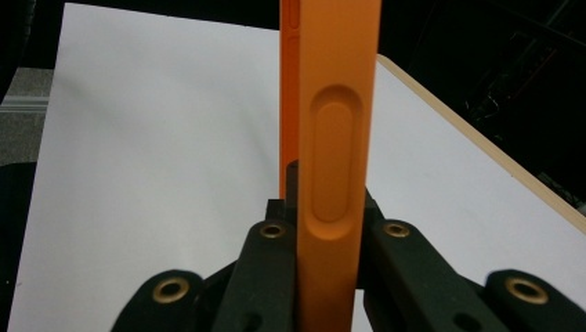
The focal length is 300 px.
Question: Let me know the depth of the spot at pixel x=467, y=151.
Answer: About 41 centimeters.

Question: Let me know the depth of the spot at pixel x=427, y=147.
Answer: About 39 centimeters.

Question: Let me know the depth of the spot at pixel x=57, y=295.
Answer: About 16 centimeters.

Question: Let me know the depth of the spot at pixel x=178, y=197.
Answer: About 23 centimeters.

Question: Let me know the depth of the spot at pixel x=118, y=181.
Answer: About 22 centimeters.

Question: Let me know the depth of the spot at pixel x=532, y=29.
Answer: About 94 centimeters.

